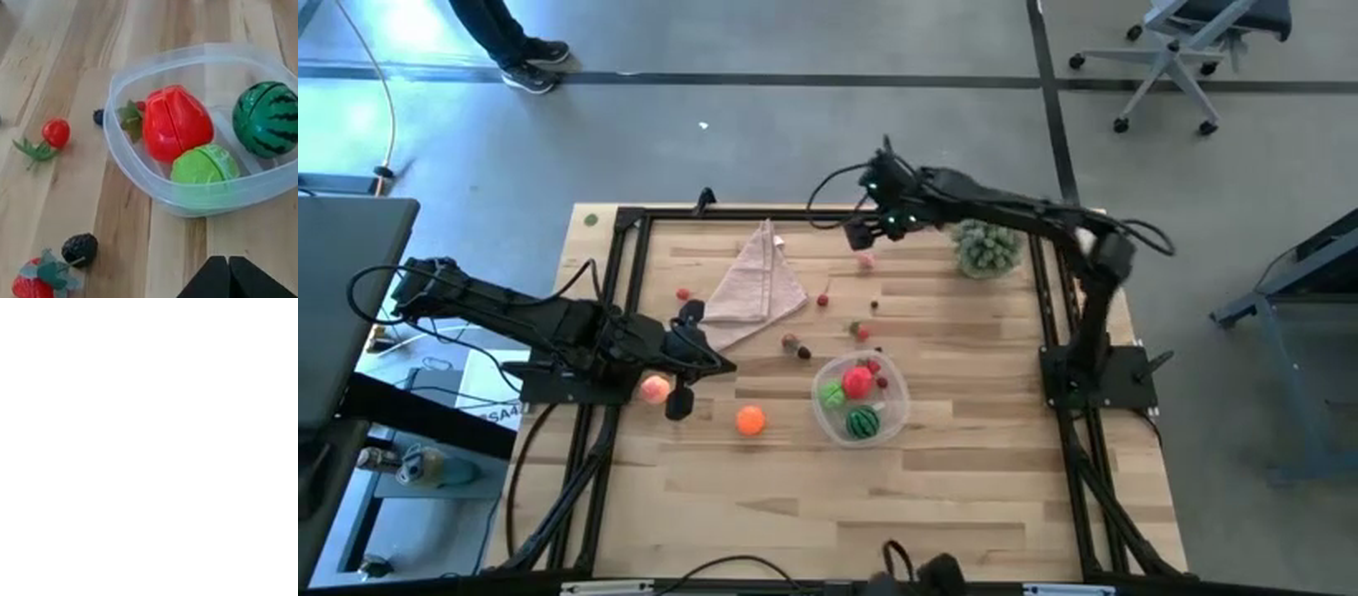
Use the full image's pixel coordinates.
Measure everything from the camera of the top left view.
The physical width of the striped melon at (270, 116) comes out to 60 mm.
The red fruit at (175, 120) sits 326 mm from the camera.
